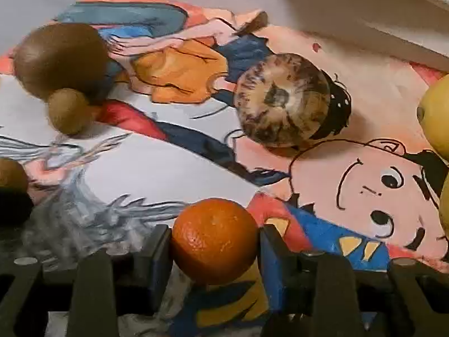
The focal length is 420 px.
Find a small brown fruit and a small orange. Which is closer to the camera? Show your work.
Small brown fruit: pixel (68, 106), depth ≈ 23.1 cm
Small orange: pixel (214, 232), depth ≈ 12.9 cm
Depths: 12.9 < 23.1
Closer to the camera: small orange
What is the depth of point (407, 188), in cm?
21.3
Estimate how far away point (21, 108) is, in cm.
25.1
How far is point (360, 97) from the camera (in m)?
0.273
